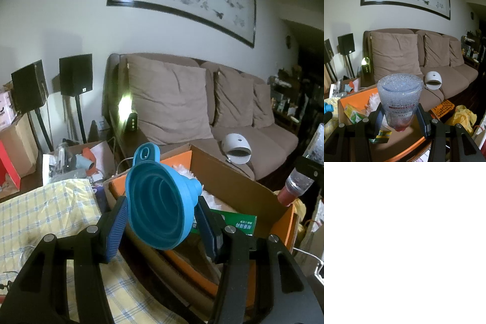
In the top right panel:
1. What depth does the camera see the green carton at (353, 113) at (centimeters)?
Maybe 23.7 centimeters.
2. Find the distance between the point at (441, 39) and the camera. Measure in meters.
Looks like 1.078 meters.
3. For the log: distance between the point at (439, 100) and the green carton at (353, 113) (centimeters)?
Around 68.6 centimeters.
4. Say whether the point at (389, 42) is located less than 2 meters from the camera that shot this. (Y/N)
Y
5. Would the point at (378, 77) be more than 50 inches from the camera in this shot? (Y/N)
N
